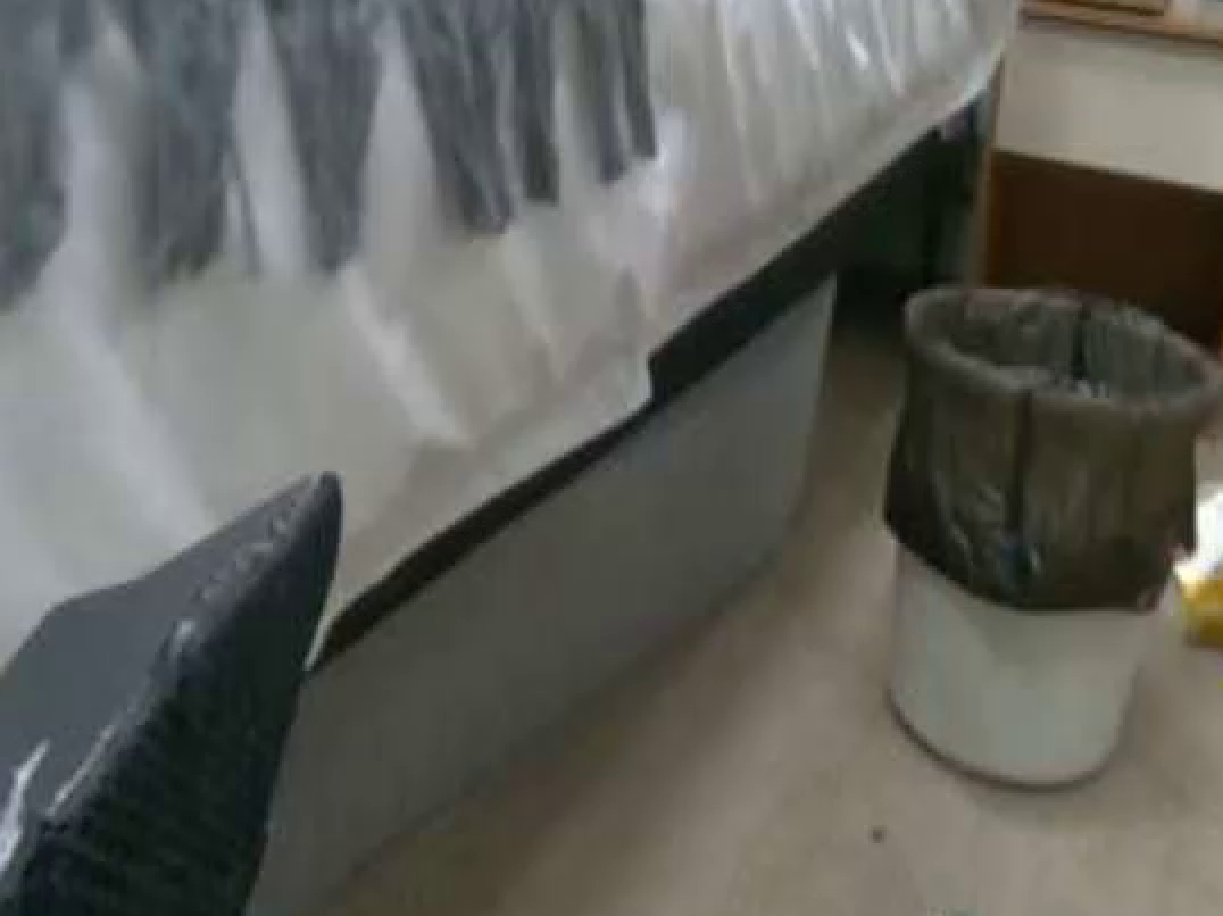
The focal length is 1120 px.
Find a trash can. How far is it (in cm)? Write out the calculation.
Pixel: (1040, 485)
Edges: (888, 520), (1177, 551)
Span in pixels = √((1177 − 888)² + (551 − 520)²) = 291 px
Real span ≈ 21.5 cm
Distance from the camera = focal length × real span / span in pixels = 1120 × 21.5 / 291 = 82.7 cm
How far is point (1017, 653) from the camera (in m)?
0.838
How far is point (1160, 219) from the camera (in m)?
1.716
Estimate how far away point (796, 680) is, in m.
0.978
